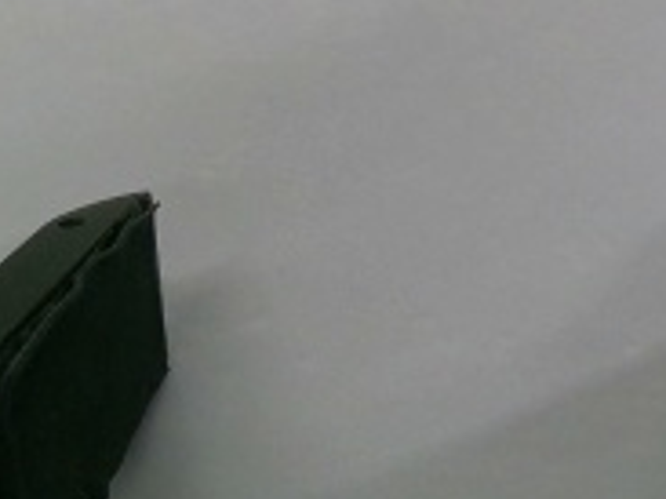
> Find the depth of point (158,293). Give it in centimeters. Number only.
9.0
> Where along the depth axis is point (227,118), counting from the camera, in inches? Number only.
4.7
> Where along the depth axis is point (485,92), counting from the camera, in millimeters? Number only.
116
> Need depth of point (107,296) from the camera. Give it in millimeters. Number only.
78
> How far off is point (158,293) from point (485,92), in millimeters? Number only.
57
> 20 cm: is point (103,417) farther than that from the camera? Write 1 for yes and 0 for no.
0
